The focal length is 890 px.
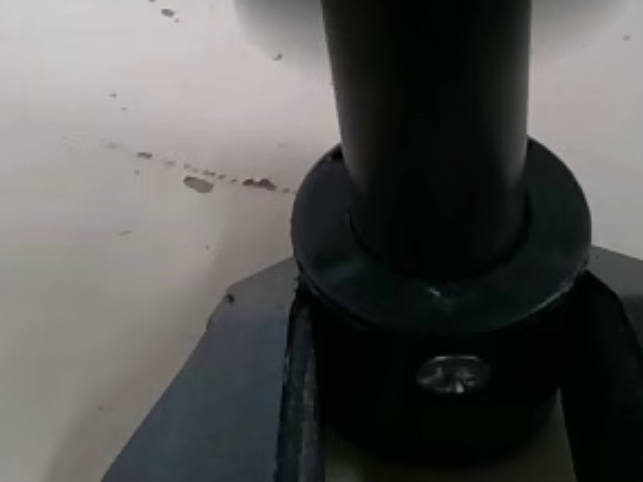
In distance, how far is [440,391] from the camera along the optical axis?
83 millimetres

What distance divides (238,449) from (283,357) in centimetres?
1.1

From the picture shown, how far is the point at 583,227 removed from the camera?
0.267 ft

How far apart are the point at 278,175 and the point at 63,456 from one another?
1.80 inches

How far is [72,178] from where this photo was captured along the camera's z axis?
12.3 cm

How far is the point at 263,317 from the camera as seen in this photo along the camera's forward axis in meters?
0.08

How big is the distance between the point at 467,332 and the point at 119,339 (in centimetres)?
4.9

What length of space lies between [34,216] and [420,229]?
6.4cm

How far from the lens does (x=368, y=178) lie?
0.07 metres

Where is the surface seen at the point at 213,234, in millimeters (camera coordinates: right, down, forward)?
(-14, -1, 117)

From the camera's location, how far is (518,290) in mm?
78

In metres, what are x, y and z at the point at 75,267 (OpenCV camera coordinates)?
(-0.031, 0.003, 0.115)

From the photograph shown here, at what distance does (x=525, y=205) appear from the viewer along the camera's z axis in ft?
0.27

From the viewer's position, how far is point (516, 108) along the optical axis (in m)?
0.07

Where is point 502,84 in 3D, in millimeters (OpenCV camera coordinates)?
(14, -12, 66)

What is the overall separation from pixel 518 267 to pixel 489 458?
0.02m

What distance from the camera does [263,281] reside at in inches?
3.44

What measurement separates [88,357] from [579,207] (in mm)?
59
